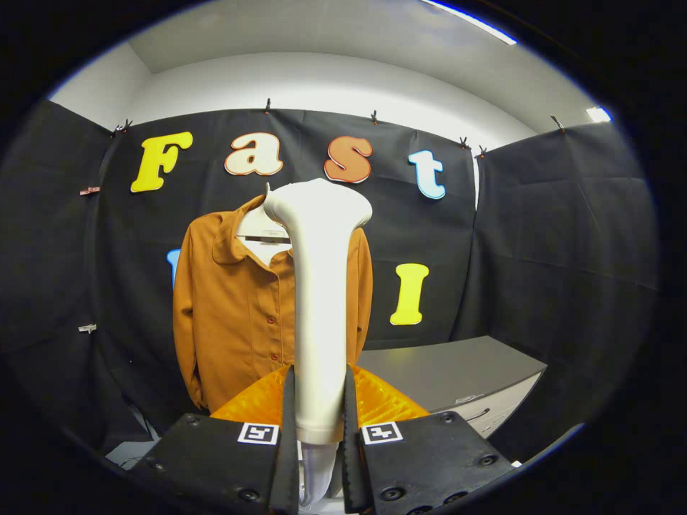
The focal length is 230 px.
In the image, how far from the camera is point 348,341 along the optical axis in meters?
0.461

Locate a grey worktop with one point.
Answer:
(445, 372)

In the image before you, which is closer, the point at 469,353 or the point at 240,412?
the point at 240,412

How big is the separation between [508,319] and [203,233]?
1150 millimetres

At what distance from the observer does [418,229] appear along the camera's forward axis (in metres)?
1.006

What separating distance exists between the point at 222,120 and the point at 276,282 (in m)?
0.948

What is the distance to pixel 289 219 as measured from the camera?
0.454 feet

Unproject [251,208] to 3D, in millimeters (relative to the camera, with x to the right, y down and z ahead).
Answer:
(-197, -125, 472)

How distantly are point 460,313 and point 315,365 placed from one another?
3.853ft

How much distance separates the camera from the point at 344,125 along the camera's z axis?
92.9cm

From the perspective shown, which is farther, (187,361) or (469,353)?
(469,353)

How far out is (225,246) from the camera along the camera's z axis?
421 mm

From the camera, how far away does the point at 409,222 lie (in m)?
0.996

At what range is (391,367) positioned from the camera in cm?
51.8

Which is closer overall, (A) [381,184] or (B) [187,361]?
(B) [187,361]

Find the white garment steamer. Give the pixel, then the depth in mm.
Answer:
[317,286], 124 mm

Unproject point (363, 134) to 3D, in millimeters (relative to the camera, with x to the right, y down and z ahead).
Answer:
(107, -652, 946)

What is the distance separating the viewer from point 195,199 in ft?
2.532

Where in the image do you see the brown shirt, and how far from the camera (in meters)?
(231, 315), 0.425 meters

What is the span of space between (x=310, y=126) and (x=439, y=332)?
50.54 inches
